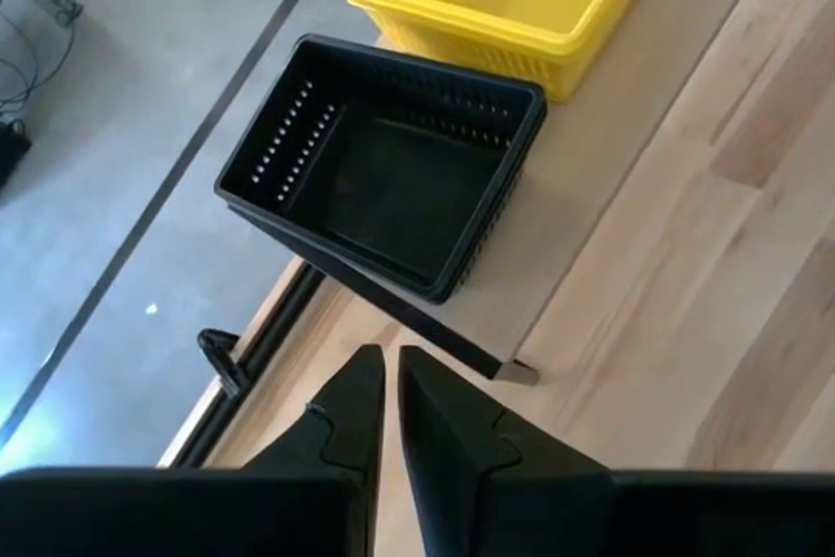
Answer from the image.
What left/right and up/down correction puts the yellow basket located at (529, 39) dead ahead of the jaws? (Unit: centimeters) Number only. Count right and up as positive. Answer: [7.9, 8.5]
up or down in the picture so the gripper points at the black basket located at (374, 163) Answer: up
The yellow basket located at (529, 39): how far in front of the fingers, along the direction the hand points? (Unit: centimeters) Number only. Answer: 18.4
Give me the range from the camera to the black basket located at (374, 163). (Unit: centimeters) Number only. Answer: 33.8
